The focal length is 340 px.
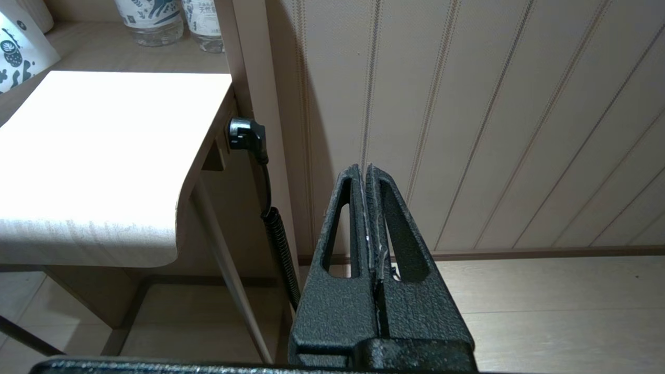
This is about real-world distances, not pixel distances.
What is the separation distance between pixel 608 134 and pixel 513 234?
0.422m

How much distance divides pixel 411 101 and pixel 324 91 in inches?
6.90

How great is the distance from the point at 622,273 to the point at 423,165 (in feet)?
2.612

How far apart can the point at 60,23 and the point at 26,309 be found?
978mm

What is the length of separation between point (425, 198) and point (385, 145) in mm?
230

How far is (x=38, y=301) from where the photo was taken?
105.4 centimetres

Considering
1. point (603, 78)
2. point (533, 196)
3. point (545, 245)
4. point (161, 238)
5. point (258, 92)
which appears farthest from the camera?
point (545, 245)

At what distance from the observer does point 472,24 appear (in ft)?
1.849

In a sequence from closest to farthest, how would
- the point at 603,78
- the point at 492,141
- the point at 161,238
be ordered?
the point at 161,238
the point at 603,78
the point at 492,141

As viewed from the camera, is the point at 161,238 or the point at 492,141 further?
the point at 492,141

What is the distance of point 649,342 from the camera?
0.933 metres

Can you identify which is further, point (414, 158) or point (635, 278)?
point (635, 278)

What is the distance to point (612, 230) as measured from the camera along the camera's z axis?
3.399ft

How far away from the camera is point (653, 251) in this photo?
109.2 cm

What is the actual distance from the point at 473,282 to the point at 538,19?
0.768 m

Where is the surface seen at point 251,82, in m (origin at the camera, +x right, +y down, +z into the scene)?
(-0.095, -0.122, 0.394)

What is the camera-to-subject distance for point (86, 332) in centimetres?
99.0

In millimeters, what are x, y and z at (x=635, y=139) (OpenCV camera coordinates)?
(673, -106, 743)

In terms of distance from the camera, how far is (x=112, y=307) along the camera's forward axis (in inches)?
37.73

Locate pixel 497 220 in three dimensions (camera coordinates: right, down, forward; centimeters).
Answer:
(48.6, 9.9, 99.9)

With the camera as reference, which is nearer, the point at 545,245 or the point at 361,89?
the point at 361,89

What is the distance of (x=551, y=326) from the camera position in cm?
96.1

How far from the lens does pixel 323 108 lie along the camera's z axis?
681 mm
